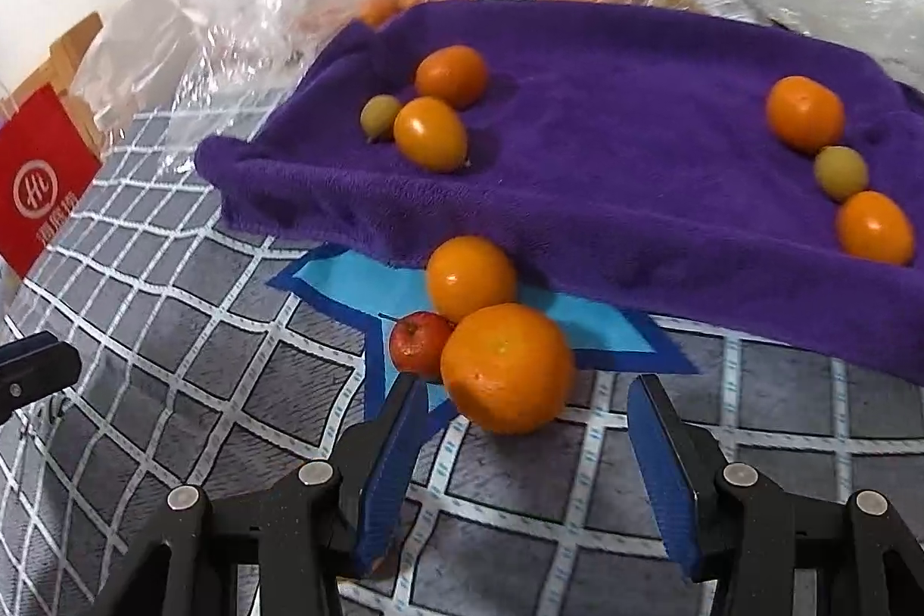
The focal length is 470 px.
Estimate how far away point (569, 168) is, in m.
0.211
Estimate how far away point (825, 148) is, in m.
0.179
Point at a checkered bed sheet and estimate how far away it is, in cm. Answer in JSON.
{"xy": [527, 602], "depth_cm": 10.3}
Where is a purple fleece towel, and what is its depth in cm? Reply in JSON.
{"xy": [629, 168], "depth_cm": 20.8}
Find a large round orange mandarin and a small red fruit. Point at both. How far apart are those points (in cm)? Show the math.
Large round orange mandarin: pixel (507, 359), depth: about 12.7 cm
Small red fruit: pixel (418, 339), depth: about 14.3 cm
Difference across the image: about 2.9 cm
Depth difference = 14.3 - 12.7 = 1.6 cm
Total distance = sqrt(difference across the image^2 + depth difference^2) = sqrt(2.9^2 + 1.6^2) = 3.3 cm
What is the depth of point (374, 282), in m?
0.183
